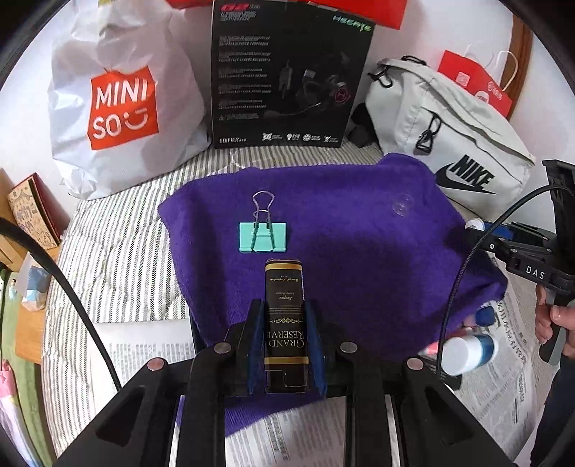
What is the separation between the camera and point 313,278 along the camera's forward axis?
0.192 meters

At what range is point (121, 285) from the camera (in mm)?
170

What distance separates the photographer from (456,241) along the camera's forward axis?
0.233 meters

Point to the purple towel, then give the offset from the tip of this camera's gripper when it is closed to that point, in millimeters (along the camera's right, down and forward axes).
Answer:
(341, 259), offset (55, -25, 76)

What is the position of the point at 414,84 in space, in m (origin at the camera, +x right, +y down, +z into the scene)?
(0.190, -0.241, 0.210)

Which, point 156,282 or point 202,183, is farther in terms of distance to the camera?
point 202,183

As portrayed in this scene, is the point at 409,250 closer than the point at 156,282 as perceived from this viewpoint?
No

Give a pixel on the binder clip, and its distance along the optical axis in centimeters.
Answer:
(263, 236), 19.6 centimeters

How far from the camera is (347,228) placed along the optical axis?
0.230 m

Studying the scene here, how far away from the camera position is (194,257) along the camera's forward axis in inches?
6.36

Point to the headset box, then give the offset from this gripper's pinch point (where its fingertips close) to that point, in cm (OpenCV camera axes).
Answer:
(287,75), offset (0.5, -26.3, 9.2)

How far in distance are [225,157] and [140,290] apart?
216 millimetres

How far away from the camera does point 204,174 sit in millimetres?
266

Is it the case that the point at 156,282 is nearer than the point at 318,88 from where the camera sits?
Yes

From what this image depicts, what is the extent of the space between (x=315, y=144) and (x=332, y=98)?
0.086 meters

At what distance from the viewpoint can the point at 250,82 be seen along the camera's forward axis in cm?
22.4

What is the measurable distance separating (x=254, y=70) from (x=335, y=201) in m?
0.201

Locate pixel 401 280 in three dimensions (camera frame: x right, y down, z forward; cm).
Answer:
(11.9, 3.1, 20.0)

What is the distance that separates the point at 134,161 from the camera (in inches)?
7.93

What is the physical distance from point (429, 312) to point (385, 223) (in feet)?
0.376
